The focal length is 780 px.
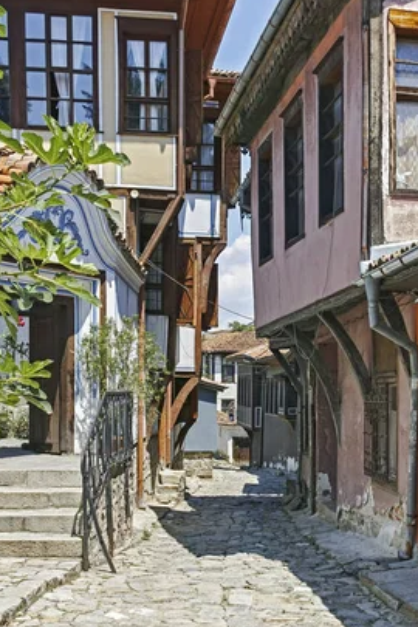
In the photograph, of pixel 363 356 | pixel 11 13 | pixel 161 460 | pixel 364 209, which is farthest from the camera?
pixel 161 460

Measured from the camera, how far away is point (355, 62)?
297 inches

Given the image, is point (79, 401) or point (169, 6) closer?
point (79, 401)

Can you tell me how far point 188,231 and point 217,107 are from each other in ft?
9.66

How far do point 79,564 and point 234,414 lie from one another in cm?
3746

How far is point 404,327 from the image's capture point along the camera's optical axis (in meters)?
7.42

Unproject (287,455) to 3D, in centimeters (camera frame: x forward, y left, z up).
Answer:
(2758, -280, -510)

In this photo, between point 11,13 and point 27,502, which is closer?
point 27,502

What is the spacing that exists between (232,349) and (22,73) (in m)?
26.8

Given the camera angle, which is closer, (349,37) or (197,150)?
(349,37)

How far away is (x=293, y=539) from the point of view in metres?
10.1

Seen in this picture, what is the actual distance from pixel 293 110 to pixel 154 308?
6.50m

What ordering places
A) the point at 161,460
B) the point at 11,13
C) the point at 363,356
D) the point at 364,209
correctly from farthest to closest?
the point at 161,460
the point at 11,13
the point at 363,356
the point at 364,209

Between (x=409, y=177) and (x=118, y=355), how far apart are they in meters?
4.22

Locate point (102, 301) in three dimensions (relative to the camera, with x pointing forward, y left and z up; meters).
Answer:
(9.81, 1.33, 0.15)

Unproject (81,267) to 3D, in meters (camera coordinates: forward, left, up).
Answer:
(2.97, 0.48, 0.17)

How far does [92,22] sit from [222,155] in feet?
16.7

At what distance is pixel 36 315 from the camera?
386 inches

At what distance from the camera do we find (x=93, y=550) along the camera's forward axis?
7554 millimetres

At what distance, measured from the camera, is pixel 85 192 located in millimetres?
2959

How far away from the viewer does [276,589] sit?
7.06m

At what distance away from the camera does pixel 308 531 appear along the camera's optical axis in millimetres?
10357

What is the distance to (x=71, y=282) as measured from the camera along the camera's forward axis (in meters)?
3.00
